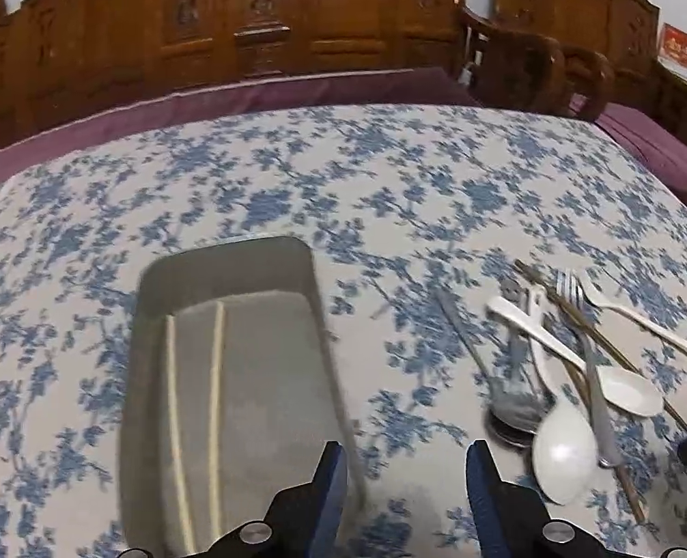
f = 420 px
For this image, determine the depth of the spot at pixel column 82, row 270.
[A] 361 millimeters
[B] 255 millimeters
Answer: [A] 361 millimeters
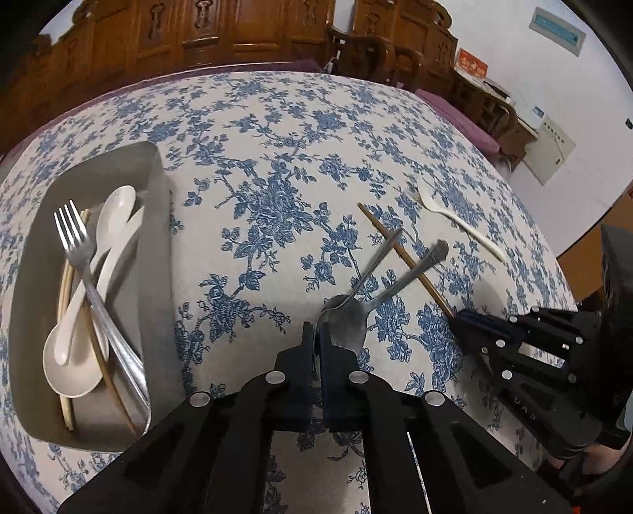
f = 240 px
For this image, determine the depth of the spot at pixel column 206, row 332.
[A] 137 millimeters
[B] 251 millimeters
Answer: [A] 137 millimeters
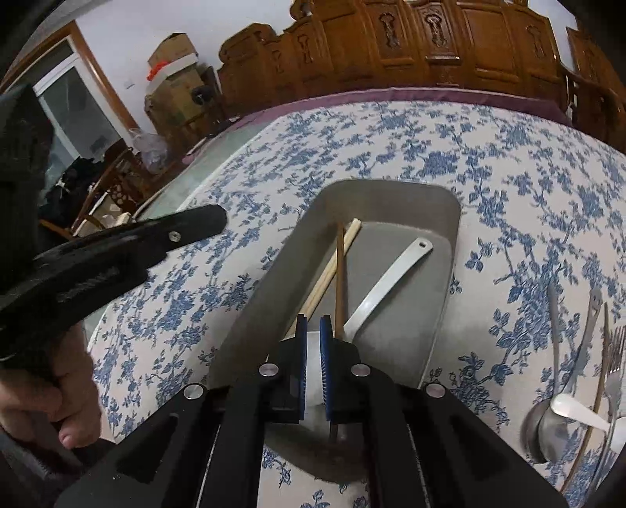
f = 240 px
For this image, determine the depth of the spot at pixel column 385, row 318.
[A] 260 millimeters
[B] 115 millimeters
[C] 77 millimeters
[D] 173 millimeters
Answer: [D] 173 millimeters
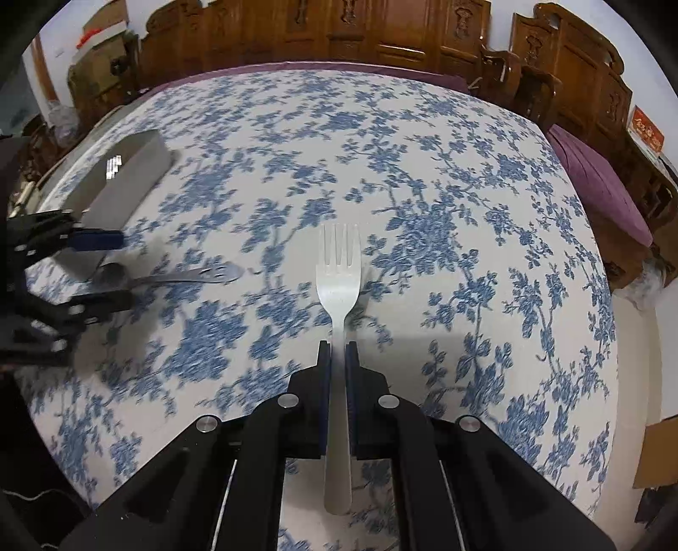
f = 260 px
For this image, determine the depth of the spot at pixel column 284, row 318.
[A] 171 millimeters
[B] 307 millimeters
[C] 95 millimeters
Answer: [A] 171 millimeters
